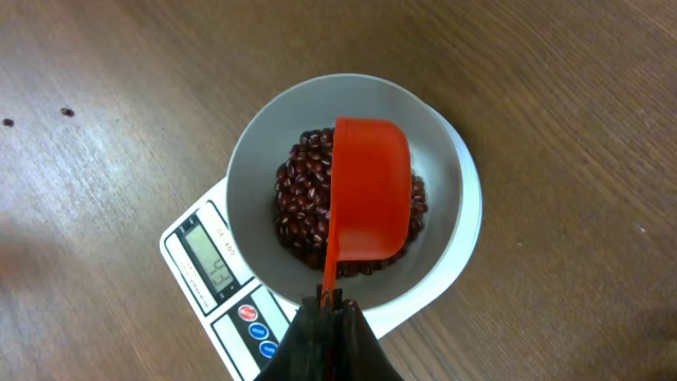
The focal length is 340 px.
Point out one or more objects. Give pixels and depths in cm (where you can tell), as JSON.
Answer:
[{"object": "round white bowl", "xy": [255, 180], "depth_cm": 19.8}, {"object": "red scoop", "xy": [370, 191]}]

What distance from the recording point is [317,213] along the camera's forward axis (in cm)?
20.2

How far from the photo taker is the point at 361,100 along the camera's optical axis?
0.19m

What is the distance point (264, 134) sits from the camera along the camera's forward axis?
7.61 inches

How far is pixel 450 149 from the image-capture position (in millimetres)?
163

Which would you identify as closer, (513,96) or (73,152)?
(513,96)

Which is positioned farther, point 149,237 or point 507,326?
point 149,237

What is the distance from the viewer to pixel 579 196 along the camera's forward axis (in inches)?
8.93

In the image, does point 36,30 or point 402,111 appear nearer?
point 402,111

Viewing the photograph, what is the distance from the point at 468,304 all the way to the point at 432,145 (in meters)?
0.12

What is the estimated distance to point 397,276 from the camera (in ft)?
0.59

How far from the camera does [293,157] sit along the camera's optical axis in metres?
0.21

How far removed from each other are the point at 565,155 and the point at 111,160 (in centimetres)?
36.4

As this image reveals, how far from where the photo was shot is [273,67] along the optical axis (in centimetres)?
28.5

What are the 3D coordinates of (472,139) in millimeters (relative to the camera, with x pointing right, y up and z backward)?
(98, 36, -245)

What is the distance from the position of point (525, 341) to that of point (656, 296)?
0.08m

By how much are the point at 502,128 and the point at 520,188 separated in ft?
0.15

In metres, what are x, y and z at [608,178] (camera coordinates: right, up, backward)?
(0.181, 0.008, -0.225)
